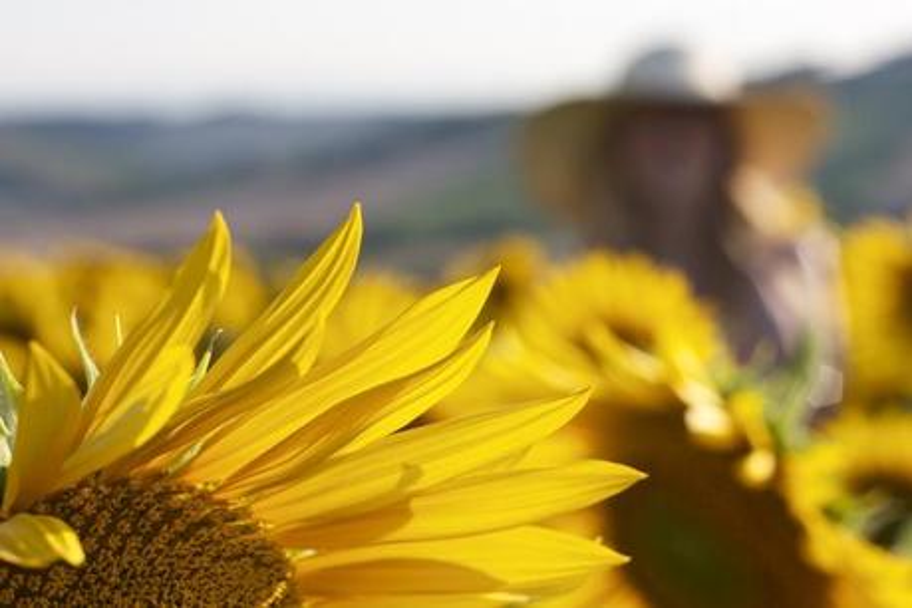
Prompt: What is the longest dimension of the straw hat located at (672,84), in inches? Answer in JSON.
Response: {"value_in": 15.7}

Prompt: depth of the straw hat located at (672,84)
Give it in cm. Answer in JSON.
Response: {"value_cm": 386.3}

